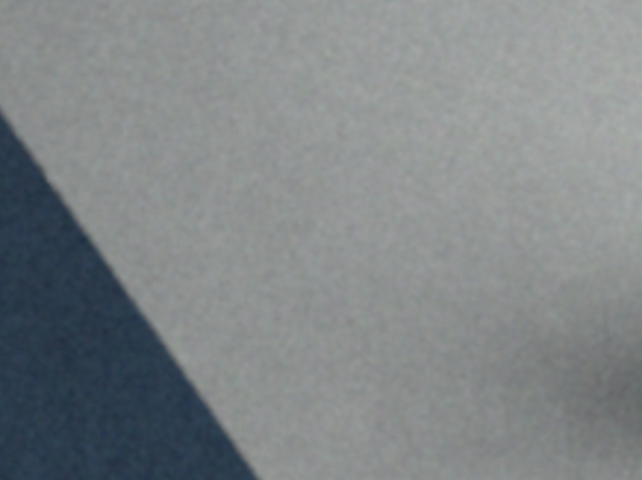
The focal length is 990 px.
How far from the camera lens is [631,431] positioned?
271mm

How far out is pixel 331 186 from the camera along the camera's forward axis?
10.35 inches

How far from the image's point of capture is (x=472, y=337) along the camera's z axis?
0.883 feet

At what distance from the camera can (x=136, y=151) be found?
0.874 ft

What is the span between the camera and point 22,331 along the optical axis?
1283mm

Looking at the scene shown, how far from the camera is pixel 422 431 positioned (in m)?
0.278

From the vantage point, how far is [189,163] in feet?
0.872
